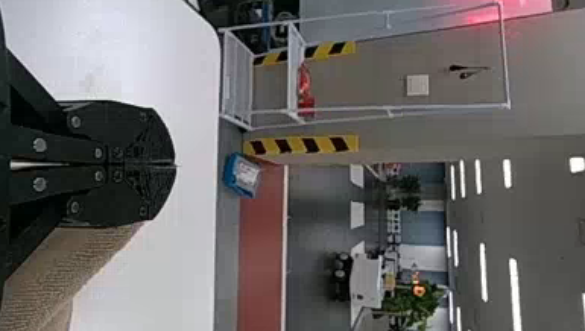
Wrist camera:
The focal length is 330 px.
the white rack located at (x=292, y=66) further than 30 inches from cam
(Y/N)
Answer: Y
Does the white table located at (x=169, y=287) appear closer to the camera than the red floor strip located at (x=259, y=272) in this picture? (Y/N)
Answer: Y
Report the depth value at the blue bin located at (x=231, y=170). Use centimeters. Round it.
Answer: 204
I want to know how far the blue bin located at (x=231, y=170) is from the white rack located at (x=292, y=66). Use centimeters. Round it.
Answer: 73
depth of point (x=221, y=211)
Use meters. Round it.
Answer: 2.01
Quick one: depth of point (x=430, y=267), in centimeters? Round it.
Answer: 1351
